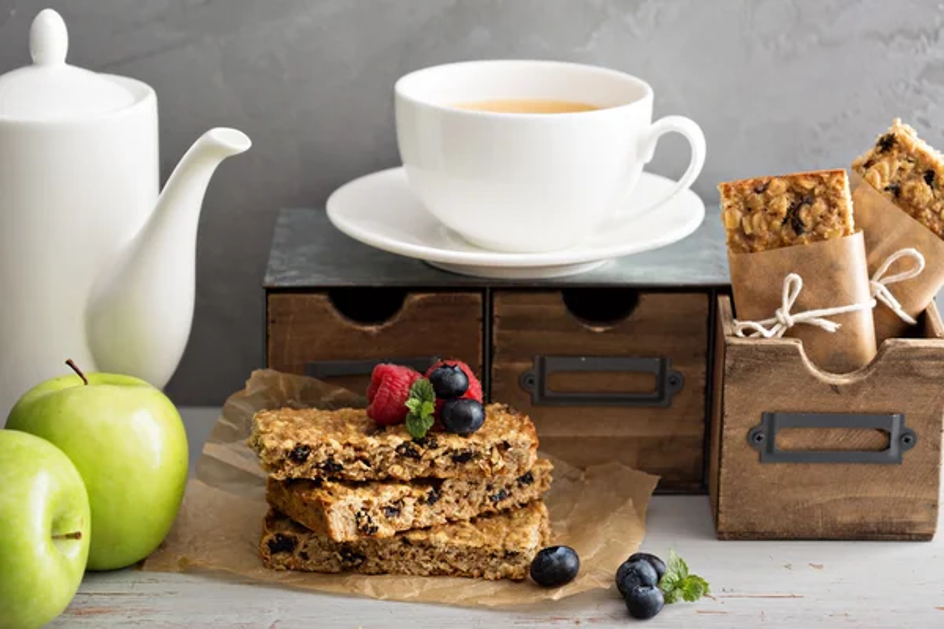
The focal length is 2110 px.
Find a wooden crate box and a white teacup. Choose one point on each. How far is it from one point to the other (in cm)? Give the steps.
Wooden crate box: pixel (826, 439), depth ≈ 81.3 cm
White teacup: pixel (531, 150), depth ≈ 81.8 cm
Difference across the image ≈ 16.0 cm
Depth difference = 81.8 − 81.3 = 0.5 cm
Straight-line distance = √(difference across the image² + depth difference²) = √(16.0² + 0.5²) = 16.0 cm
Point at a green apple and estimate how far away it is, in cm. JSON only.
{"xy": [114, 456], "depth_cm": 77.9}
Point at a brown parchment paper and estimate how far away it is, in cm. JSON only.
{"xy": [243, 507], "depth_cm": 84.2}
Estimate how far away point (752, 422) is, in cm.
81.2
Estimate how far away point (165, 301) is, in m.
0.836
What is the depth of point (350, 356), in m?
0.855
